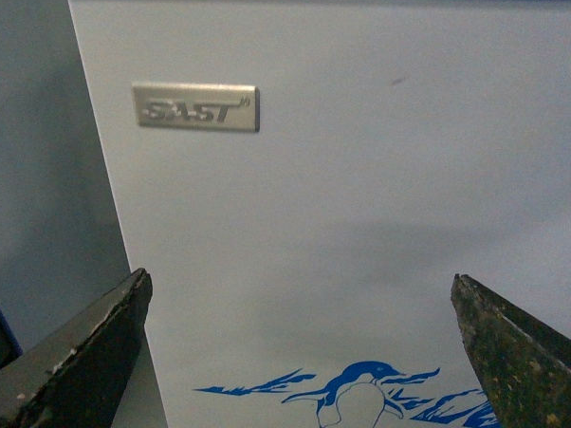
Please say distance from gripper finger tip until the penguin drawing at column 358, row 399. Answer in a sentence. It's 26.4 cm.
